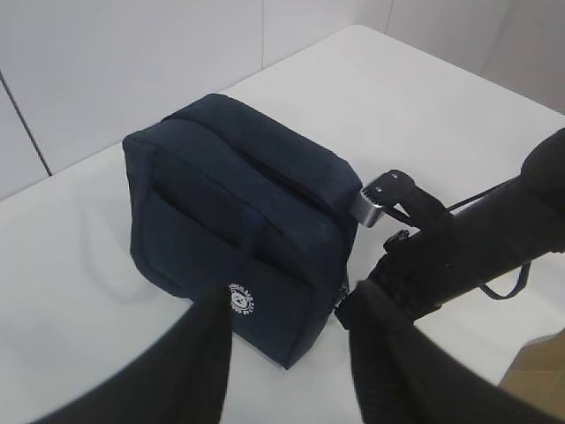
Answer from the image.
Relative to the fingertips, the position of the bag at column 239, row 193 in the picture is higher.
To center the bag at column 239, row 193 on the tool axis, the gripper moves 37 mm left and 39 mm down.
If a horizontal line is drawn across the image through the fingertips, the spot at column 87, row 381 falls below it.
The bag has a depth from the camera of 328 mm.
